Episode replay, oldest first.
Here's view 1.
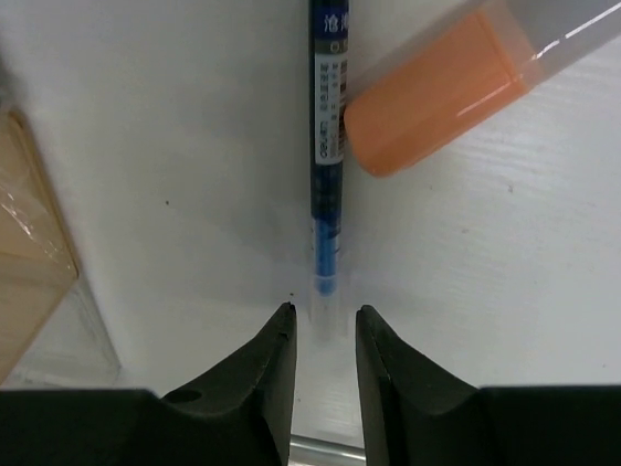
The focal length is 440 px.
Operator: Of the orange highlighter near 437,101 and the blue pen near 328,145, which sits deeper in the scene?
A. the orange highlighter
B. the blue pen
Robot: B
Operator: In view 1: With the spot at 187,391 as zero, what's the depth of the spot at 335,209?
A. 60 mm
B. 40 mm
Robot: A
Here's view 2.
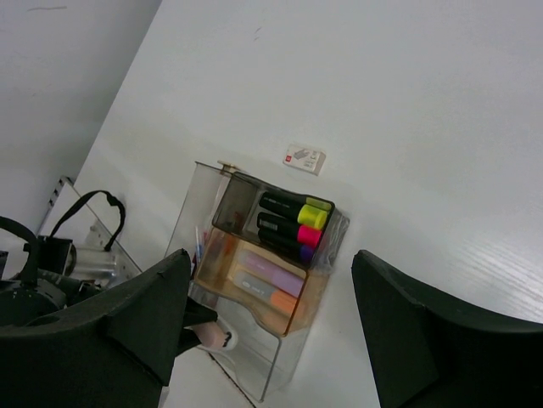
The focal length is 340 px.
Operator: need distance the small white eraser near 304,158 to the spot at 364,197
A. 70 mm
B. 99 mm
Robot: B
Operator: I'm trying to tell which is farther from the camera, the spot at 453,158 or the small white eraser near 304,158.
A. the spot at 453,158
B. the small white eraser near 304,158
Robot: B
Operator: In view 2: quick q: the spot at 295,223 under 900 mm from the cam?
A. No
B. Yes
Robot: B
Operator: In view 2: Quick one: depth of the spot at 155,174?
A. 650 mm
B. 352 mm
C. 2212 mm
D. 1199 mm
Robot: A
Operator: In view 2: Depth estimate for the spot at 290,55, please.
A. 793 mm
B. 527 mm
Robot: B
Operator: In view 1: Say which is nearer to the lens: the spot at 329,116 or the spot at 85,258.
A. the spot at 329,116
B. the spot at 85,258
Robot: A
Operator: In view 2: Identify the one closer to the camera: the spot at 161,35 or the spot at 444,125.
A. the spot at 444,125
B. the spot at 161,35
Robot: A
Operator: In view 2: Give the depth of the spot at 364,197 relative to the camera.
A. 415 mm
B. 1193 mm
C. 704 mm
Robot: A
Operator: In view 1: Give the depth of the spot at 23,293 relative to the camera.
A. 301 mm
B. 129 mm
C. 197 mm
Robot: C
